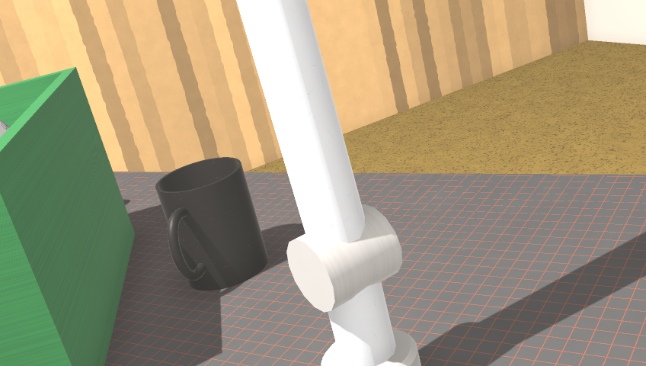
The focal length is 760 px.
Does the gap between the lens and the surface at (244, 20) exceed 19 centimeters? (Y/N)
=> Y
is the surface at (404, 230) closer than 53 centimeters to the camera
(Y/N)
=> N
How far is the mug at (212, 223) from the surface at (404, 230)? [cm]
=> That's roughly 20.0 centimeters.
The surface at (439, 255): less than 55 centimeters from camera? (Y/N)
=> N
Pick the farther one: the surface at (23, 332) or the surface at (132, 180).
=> The surface at (132, 180) is the farther one.
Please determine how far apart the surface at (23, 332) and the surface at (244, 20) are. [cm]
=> Close to 30.3 centimeters.
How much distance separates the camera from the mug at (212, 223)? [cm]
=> Approximately 74.4 centimeters.
